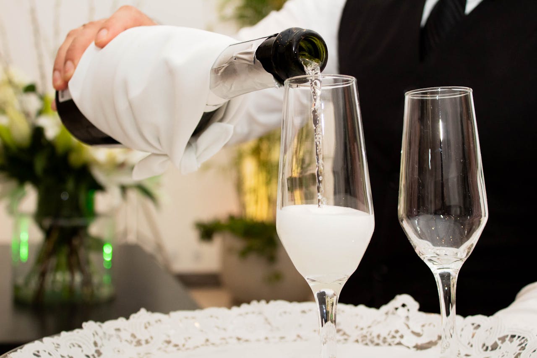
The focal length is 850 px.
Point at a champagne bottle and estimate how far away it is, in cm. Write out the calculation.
Position in the image: (225, 77)
Endpoints: (68, 128), (326, 44)
Size in pixels = sqrt((326 - 68)^2 + (128 - 44)^2) = 271 px
True size: about 21.7 cm
Distance from the camera = focal length * true size / size in pixels = 850 * 21.7 / 271 = 68.1 cm
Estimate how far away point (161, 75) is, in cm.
70.9
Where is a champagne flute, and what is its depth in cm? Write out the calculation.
Position in the image: (323, 188)
Endpoints: (316, 74), (329, 356)
Size in pixels = sqrt((329 - 316)^2 + (356 - 74)^2) = 282 px
True size: about 21.5 cm
Distance from the camera = focal length * true size / size in pixels = 850 * 21.5 / 282 = 64.8 cm
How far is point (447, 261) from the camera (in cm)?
70.2
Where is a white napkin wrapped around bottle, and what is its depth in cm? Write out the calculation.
Position in the image: (154, 93)
Endpoints: (109, 43), (209, 156)
Size in pixels = sqrt((209 - 109)^2 + (156 - 43)^2) = 151 px
True size: about 12.8 cm
Distance from the camera = focal length * true size / size in pixels = 850 * 12.8 / 151 = 72.1 cm
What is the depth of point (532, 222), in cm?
105.5
